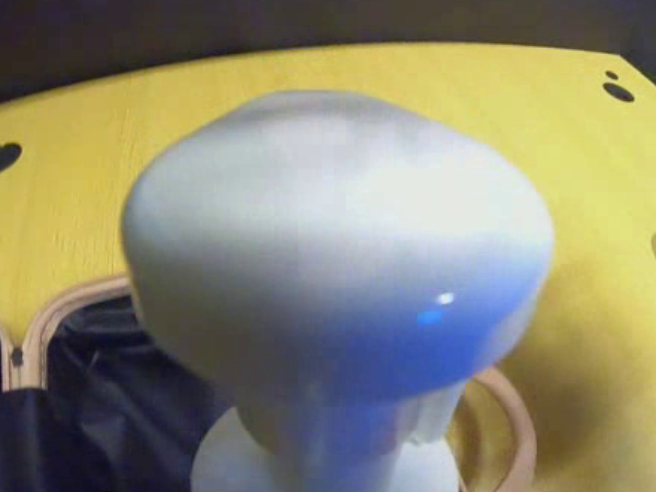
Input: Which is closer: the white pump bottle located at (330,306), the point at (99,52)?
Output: white pump bottle located at (330,306)
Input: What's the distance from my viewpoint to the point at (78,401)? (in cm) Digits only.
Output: 25
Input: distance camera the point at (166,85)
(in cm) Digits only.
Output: 51
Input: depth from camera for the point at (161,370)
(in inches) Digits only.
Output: 11
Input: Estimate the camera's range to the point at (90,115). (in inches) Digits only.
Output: 19
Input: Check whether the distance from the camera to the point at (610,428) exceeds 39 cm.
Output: No
